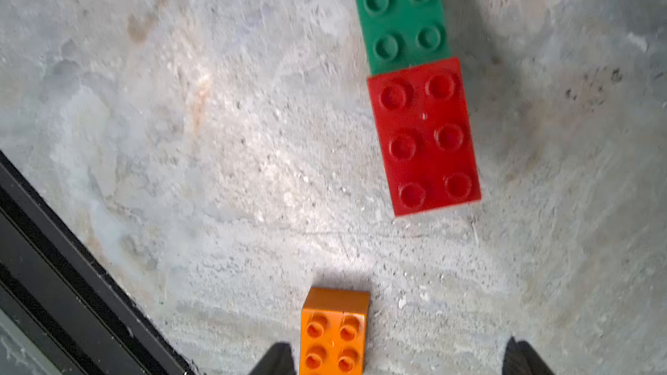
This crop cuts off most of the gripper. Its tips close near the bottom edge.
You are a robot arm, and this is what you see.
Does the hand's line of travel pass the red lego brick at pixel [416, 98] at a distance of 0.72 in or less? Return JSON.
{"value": false}
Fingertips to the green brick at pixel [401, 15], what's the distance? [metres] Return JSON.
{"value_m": 0.107}
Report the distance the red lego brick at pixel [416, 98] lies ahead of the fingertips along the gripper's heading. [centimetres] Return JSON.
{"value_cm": 6.0}
